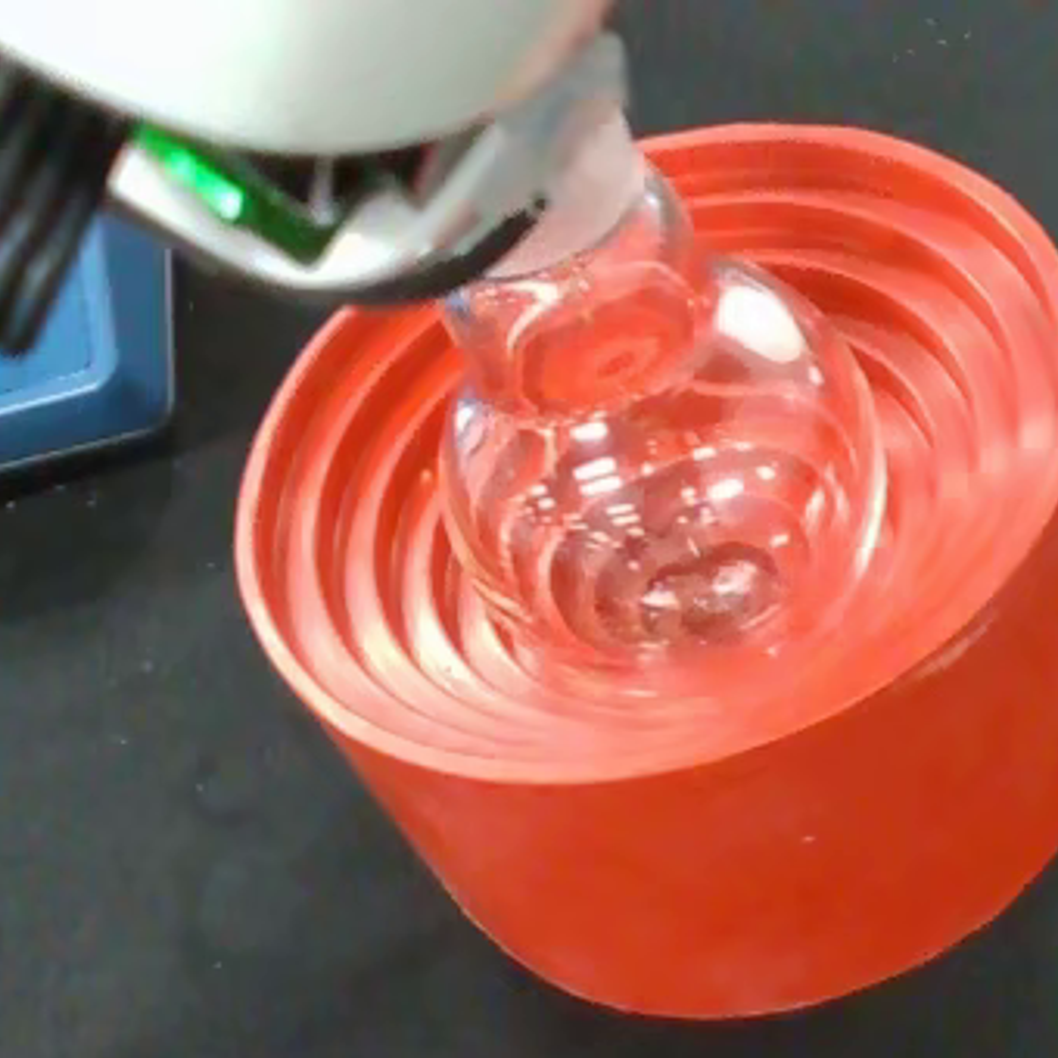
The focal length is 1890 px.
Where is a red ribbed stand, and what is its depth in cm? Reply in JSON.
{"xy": [773, 854], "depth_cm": 19.0}
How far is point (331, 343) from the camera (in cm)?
22.3
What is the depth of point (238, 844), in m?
0.249
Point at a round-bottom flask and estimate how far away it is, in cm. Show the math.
Location: (664, 443)
Endpoints: (489, 609), (797, 296)
Apparent size = √((797 − 489)² + (609 − 296)²) = 439 px
True size ≈ 4.8 cm
Distance from the camera = focal length × true size ÷ apparent size = 1890 × 4.8 ÷ 439 = 20.7 cm
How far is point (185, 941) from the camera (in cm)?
24.2
